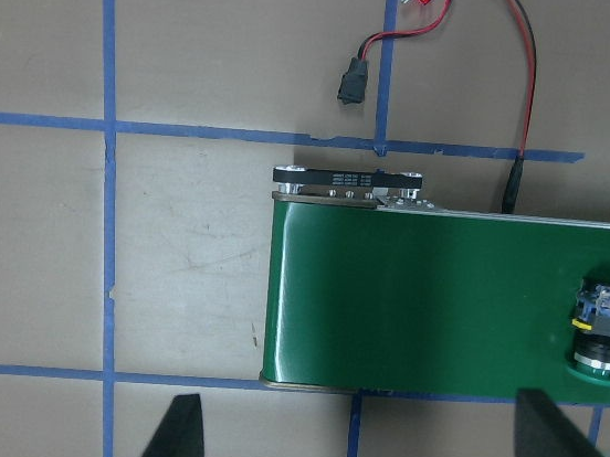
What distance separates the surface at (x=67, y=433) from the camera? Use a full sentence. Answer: Seen from the camera, the surface at (x=67, y=433) lies at a depth of 51.1 cm.
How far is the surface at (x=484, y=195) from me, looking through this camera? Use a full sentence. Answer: From where the picture was taken, the surface at (x=484, y=195) is about 46.4 cm away.
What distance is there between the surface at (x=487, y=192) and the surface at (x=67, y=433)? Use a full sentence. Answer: The distance separating the surface at (x=487, y=192) and the surface at (x=67, y=433) is roughly 46.6 cm.
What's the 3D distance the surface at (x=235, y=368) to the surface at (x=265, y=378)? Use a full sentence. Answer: The distance from the surface at (x=235, y=368) to the surface at (x=265, y=378) is 8.4 cm.
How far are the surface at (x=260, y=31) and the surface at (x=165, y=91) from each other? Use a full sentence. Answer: The surface at (x=165, y=91) lies at a distance from the surface at (x=260, y=31) of about 9.8 cm.
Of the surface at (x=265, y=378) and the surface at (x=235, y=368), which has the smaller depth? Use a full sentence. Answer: Looking at the surface at (x=265, y=378) and the surface at (x=235, y=368), the camera sits closer to the surface at (x=265, y=378).
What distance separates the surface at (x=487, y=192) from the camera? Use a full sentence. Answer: From the look of it, the surface at (x=487, y=192) is 46.3 cm from the camera.
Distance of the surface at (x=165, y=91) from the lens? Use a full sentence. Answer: The range from the camera to the surface at (x=165, y=91) is 44.8 cm.
